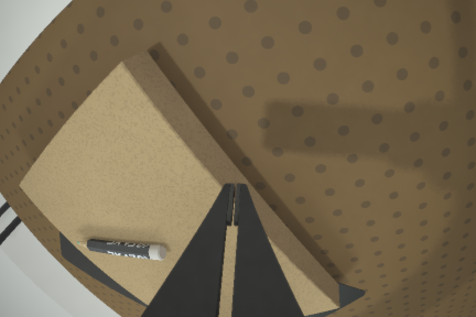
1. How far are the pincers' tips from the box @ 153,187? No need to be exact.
6 cm
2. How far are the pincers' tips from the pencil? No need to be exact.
12 cm
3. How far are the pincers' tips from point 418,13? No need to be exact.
12 cm
